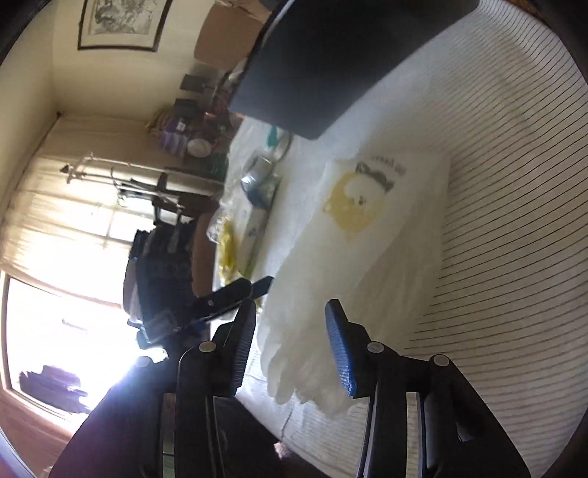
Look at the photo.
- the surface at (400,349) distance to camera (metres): 0.114
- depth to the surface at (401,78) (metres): 0.136
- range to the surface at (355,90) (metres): 0.189
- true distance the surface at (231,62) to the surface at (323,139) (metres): 1.705
